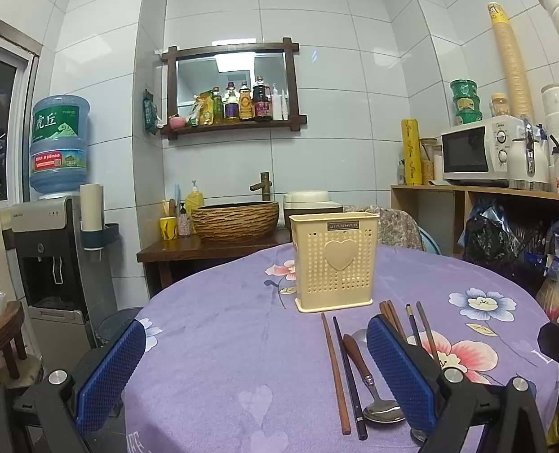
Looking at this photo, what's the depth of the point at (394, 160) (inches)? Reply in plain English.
In camera coordinates, the point at (394, 160) has a depth of 60.1 inches.
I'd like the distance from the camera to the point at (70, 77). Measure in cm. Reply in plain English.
Measured from the camera, the point at (70, 77) is 87.9 centimeters away.
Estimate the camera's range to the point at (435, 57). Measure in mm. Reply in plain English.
The depth of the point at (435, 57) is 1110 millimeters.
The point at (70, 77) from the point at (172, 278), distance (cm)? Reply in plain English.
Taking depth into account, the point at (70, 77) and the point at (172, 278) are 109.1 centimeters apart.
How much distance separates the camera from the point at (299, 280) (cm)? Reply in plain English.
The point at (299, 280) sits 44.2 centimeters from the camera.
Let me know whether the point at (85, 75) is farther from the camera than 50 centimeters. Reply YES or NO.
YES
